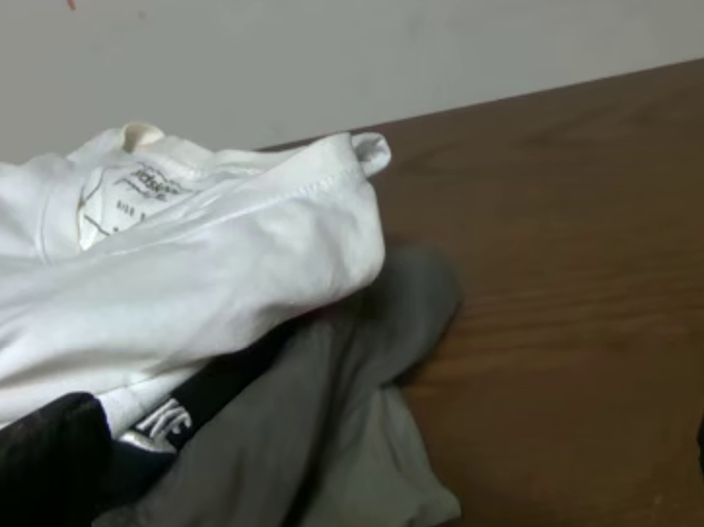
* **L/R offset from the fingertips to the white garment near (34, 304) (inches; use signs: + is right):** -4.8
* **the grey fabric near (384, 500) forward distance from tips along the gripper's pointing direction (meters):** 0.097
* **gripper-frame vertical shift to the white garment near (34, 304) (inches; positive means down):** 2.0
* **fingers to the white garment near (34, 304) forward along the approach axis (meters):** 0.100
